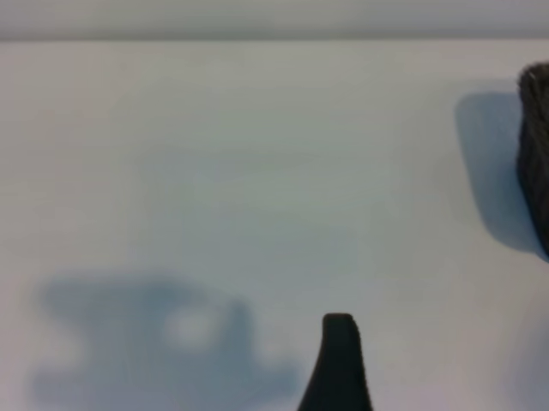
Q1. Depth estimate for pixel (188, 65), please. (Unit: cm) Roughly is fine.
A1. 52 cm

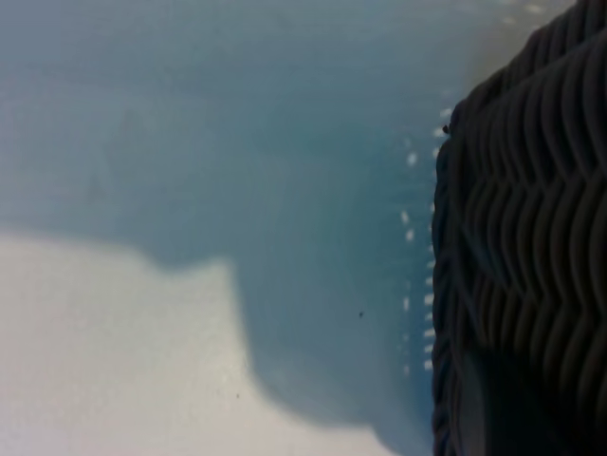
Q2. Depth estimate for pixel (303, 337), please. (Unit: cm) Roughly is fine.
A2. 16 cm

